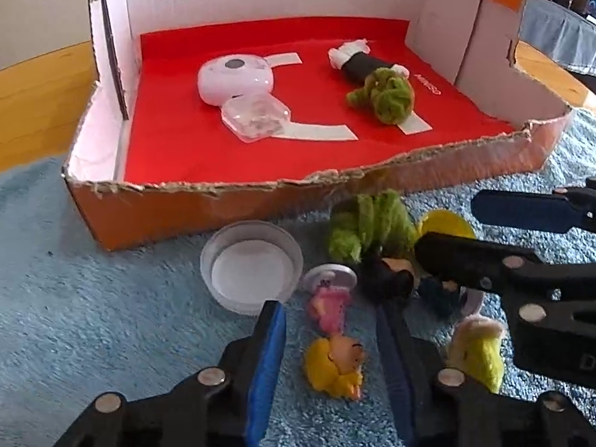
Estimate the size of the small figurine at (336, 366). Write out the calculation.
Physical span ~ 2.0 cm
Edges: (303, 362), (361, 369)
Span in the image = sqrt((361 - 303)**2 + (369 - 362)**2) = 58 px
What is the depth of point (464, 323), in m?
0.129
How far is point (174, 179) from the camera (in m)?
0.168
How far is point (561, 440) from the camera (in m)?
0.050
